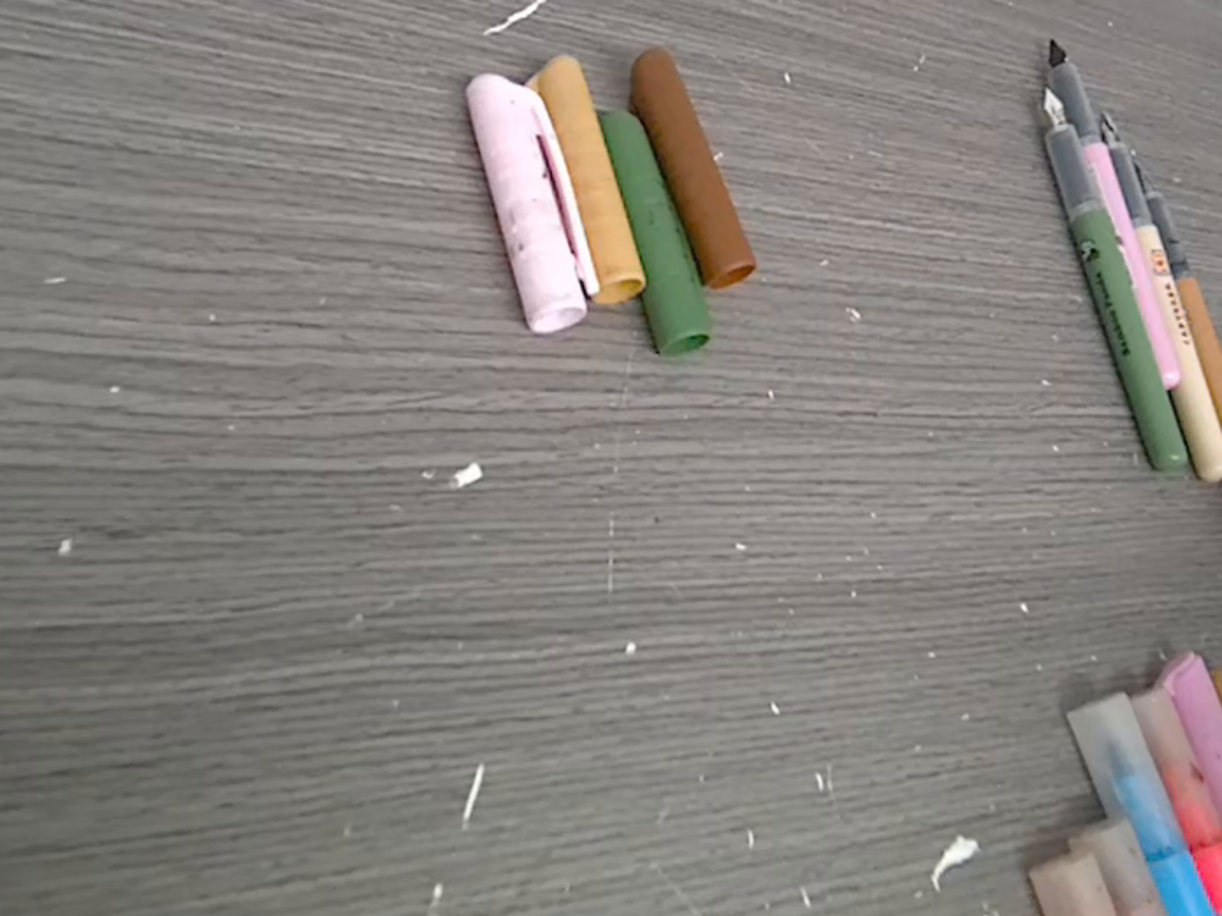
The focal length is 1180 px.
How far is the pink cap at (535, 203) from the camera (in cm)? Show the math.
Actual size ~ 5.9 cm
Edge pixels: (501, 76), (568, 326)
Size in the image = sqrt((568 - 501)**2 + (326 - 76)**2) = 259 px
Distance from the camera = focal length * actual size / size in the image = 1180 * 5.9 / 259 = 26.9 cm
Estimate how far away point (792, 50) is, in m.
0.35
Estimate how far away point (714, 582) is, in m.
0.26
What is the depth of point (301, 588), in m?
0.22
